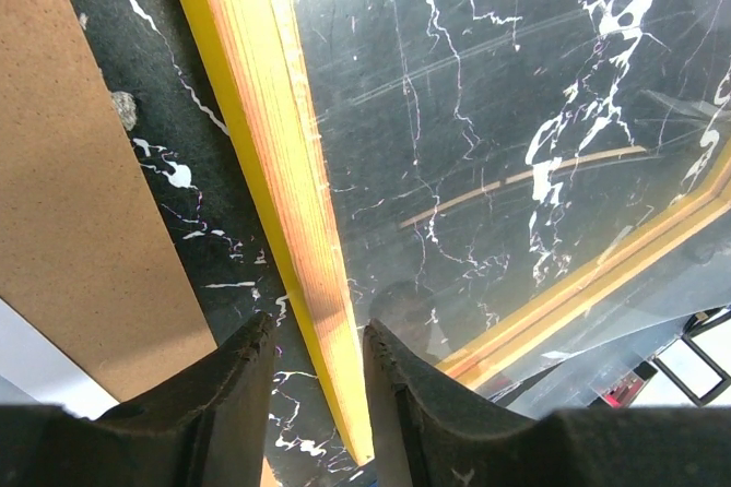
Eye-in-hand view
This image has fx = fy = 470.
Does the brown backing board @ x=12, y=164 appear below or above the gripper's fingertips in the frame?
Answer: Above
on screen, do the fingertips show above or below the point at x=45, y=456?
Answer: Above
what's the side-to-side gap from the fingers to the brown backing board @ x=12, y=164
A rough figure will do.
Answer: Left by 0.06 m
